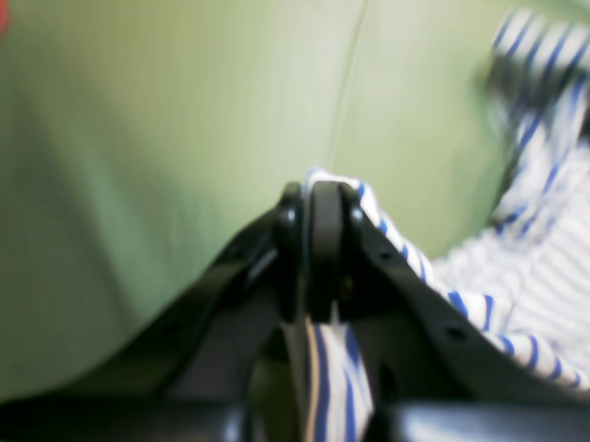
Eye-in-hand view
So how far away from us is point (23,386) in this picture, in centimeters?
20.2 cm.
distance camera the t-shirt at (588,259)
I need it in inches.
It's roughly 11.9 in from the lens.
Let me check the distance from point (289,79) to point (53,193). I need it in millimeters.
~204 mm
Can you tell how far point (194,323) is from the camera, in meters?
That's 0.063 m.
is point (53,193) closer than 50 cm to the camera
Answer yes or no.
Yes
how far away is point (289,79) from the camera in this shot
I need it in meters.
Depth: 0.300 m.
